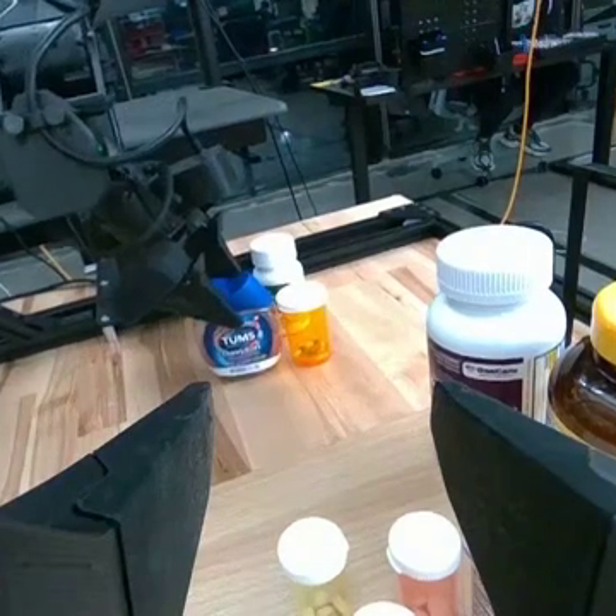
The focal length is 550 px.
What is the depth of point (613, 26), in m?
2.40
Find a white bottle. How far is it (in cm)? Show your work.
Position in the image: (495, 310)
Endpoints: (430, 310), (564, 328)
Size in the image = √((564 − 430)² + (328 − 310)²) = 135 px
True size ≈ 5.8 cm
Distance = focal length × true size ÷ size in the image = 550 × 5.8 ÷ 135 = 23.6 cm
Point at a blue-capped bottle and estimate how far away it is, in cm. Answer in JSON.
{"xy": [240, 348], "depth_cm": 48.4}
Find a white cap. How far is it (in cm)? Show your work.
Position in the image: (495, 257)
Endpoints: (439, 268), (554, 261)
Size in the image = √((554 − 439)² + (268 − 261)²) = 115 px
True size ≈ 4.9 cm
Distance = focal length × true size ÷ size in the image = 550 × 4.9 ÷ 115 = 23.4 cm
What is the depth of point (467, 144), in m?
3.56
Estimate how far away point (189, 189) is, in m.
0.42
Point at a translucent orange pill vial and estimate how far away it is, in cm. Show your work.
Position in the image: (300, 298)
Endpoints: (298, 282), (317, 364)
Size in the image = √((317 − 298)² + (364 − 282)²) = 84 px
True size ≈ 7.5 cm
Distance = focal length × true size ÷ size in the image = 550 × 7.5 ÷ 84 = 49.1 cm
